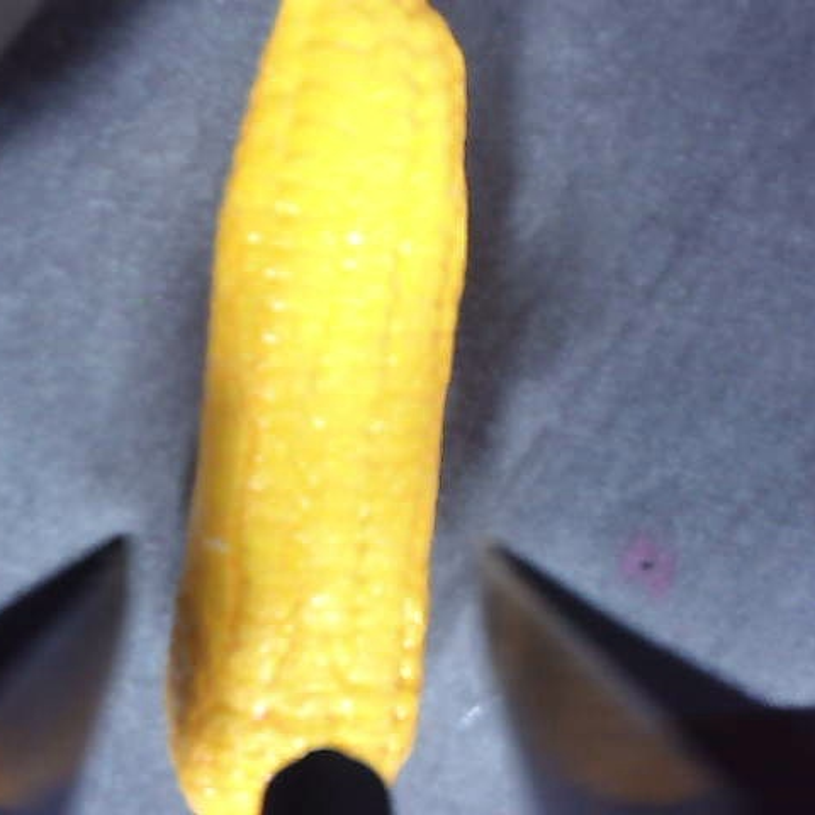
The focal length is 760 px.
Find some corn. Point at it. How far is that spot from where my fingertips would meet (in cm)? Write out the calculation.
Where the fingertips would meet: at (315, 552), depth ≈ 13.4 cm
Corn: at (299, 627), depth ≈ 10.2 cm
Ahead = object depth - fingertip depth = 10.2 - 13.4 = -3.2 cm
Right of the fingertips ≈ -0.2 cm
Down from the fingertips ≈ 0.4 cm
Distance = √(ahead² + right² + down²) = √((-3.2)² + (-0.2)² + 0.4²) = 3.2 cm
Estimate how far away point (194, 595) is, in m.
0.109
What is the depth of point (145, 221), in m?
0.139
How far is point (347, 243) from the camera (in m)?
0.104
